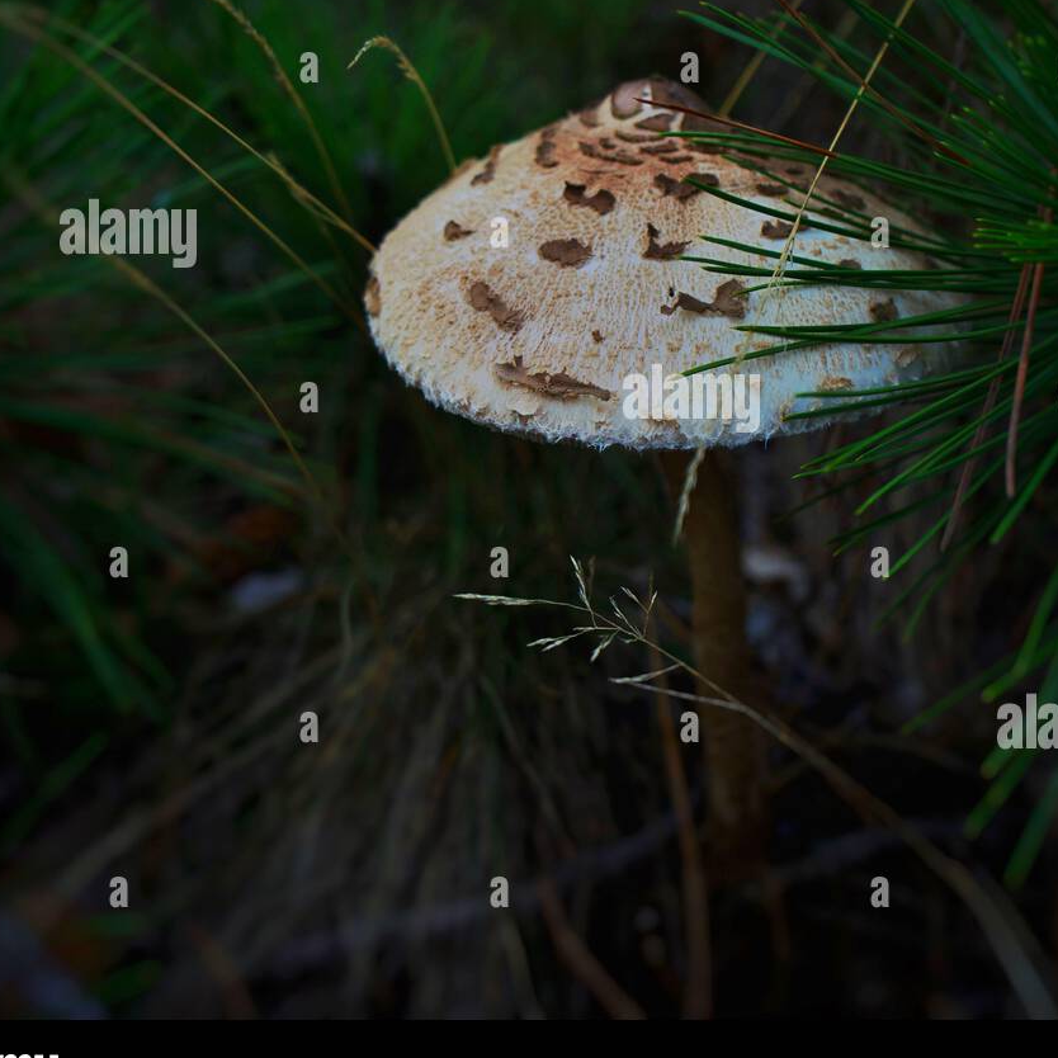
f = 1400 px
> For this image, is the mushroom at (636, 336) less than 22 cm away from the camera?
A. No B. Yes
A
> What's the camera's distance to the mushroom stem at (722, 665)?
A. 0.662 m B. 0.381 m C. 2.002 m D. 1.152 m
B
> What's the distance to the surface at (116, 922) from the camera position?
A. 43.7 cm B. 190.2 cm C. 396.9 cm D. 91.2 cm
A
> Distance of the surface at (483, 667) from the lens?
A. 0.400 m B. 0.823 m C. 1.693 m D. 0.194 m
A
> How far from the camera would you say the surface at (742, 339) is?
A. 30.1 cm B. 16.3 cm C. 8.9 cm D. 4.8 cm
A
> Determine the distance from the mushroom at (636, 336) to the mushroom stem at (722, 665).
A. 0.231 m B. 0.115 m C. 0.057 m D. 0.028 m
B
